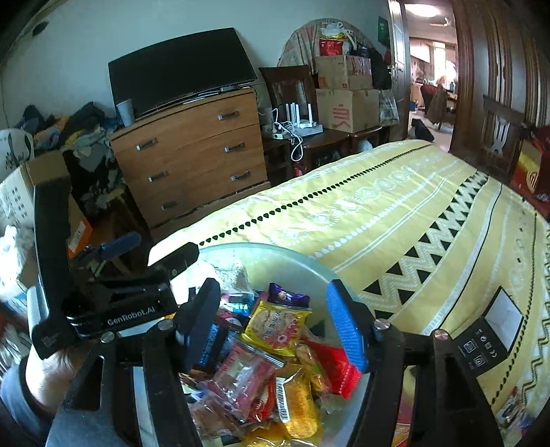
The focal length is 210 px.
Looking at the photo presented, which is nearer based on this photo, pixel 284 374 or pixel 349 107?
pixel 284 374

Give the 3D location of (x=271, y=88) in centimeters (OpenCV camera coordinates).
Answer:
(-2.1, -93.7, 126.9)

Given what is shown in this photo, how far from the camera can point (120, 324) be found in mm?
89

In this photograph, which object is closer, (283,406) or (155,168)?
(283,406)

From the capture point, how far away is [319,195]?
60.2 centimetres

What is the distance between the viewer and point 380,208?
0.54 metres

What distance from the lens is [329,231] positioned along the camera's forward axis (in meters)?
0.50

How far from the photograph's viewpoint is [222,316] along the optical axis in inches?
10.92

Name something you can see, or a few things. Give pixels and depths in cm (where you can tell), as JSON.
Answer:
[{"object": "yellow cookie packet", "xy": [278, 327], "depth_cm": 24.7}, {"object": "white panel", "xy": [505, 319]}, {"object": "glass bowl", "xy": [261, 247]}, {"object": "red packet", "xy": [339, 372], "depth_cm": 19.0}]

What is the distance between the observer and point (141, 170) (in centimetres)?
86.6

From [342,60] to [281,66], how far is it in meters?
0.45

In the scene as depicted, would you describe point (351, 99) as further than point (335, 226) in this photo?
Yes

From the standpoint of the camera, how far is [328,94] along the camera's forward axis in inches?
50.97

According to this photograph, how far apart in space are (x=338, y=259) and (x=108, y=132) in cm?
119.5

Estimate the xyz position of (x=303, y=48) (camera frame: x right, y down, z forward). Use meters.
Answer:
(0.216, -1.342, 1.225)

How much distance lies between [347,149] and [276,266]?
4.392 ft

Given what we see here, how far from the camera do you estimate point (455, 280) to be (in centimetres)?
34.0

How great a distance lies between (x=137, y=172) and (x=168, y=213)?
28.9 centimetres
